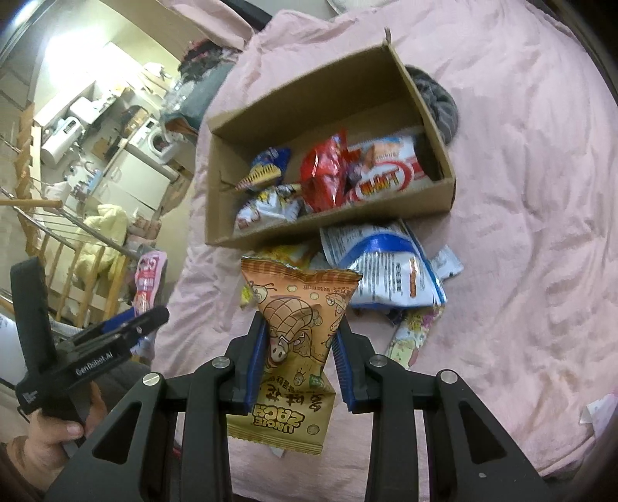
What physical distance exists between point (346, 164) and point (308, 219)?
0.090m

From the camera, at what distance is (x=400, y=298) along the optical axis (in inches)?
6.99

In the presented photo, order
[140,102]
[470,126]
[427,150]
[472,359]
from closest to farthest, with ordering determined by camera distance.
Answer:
[472,359]
[427,150]
[470,126]
[140,102]

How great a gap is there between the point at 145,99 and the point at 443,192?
336.0 cm

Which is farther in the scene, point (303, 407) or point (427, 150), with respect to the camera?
point (427, 150)

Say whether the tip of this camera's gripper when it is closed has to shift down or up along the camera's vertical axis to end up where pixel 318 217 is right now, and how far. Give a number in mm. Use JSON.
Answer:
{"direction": "up", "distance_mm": 71}

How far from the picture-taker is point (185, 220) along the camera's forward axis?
177.2 cm

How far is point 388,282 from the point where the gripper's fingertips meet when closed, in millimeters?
89

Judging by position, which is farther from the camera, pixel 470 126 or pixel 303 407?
pixel 470 126

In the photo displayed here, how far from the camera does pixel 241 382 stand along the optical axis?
0.222ft

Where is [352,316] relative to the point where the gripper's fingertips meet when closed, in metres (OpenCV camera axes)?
(0.052, 0.023, 0.099)

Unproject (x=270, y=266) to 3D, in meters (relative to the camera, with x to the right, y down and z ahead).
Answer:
(-0.013, 0.004, 0.110)

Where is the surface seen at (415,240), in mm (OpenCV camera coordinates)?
(117, -16, 220)

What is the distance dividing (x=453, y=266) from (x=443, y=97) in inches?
9.37

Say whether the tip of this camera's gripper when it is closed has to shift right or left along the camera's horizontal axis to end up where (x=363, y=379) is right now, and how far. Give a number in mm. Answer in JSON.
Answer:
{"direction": "right", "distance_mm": 20}

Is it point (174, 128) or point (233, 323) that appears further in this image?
point (174, 128)

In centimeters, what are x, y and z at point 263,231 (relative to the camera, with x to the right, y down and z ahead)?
(-3.6, -2.6, 23.7)

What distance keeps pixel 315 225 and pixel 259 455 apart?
0.265 meters

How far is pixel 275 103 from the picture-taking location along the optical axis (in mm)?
268

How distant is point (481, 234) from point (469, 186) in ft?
0.203

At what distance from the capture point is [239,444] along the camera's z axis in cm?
21.5

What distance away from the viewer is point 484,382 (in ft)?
0.421

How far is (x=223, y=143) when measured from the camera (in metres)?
0.326

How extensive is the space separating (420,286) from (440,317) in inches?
1.59

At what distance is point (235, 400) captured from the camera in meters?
0.061

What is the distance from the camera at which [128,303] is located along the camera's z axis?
160.1cm

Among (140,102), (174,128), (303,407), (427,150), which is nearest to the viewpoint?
(303,407)
